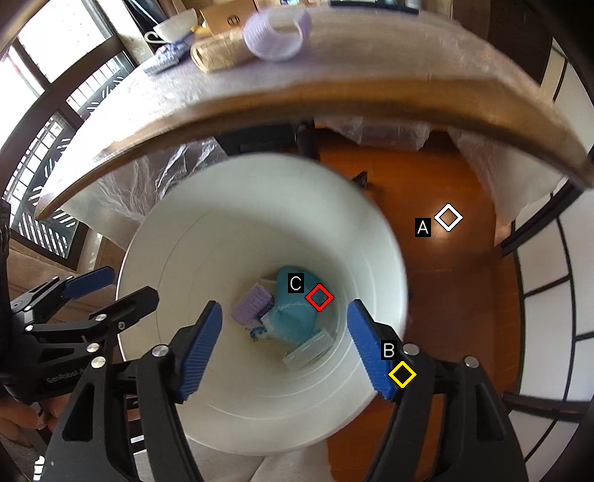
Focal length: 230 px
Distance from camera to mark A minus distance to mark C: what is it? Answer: about 45.6cm
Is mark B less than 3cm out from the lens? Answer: no
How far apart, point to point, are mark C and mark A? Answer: about 84.4cm
